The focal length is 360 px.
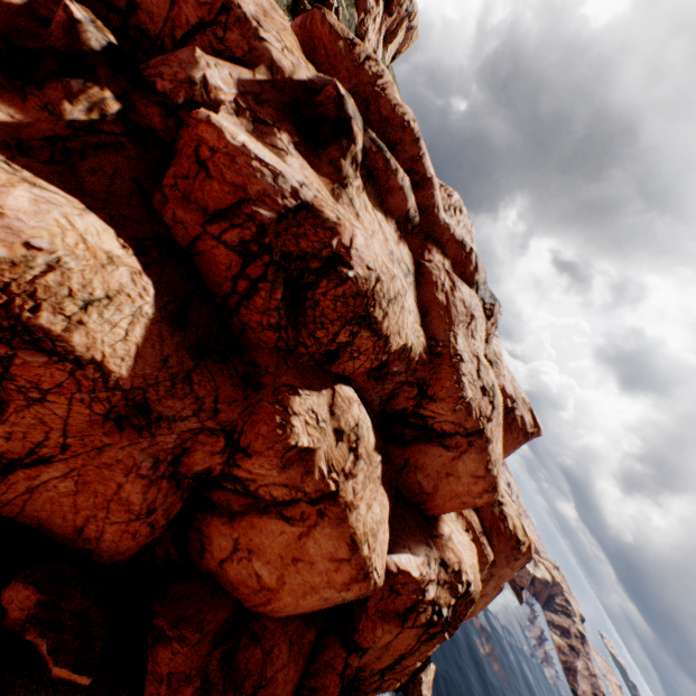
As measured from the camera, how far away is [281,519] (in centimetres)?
2232

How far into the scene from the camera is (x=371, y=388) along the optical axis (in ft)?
89.7

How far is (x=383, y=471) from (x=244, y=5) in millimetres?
34202

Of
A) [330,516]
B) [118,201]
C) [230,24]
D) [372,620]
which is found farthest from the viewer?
[372,620]

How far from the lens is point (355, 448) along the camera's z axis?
76.7 feet

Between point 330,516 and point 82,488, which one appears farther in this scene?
point 330,516

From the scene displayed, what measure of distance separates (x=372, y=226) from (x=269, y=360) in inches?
507

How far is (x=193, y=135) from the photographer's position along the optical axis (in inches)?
737

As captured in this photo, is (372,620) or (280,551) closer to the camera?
(280,551)

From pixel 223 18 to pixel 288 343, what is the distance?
22.4m

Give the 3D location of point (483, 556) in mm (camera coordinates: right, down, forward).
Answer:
(16715, 25663, 44449)

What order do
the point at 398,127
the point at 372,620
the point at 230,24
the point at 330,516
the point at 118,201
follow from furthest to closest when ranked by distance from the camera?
the point at 398,127
the point at 372,620
the point at 230,24
the point at 330,516
the point at 118,201

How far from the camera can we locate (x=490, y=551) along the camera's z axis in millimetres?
45584

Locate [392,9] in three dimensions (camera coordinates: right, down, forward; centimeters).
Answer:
(997, -7518, 7932)

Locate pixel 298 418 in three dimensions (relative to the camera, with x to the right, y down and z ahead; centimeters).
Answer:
(-284, 406, 2067)

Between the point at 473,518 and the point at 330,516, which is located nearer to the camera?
the point at 330,516

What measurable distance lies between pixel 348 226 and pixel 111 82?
1455 cm

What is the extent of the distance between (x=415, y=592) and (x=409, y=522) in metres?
5.13

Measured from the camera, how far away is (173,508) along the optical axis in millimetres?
20347

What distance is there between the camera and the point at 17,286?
40.0 feet

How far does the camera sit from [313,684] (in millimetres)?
26452

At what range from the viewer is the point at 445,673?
5113cm

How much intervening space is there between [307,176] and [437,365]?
57.6ft
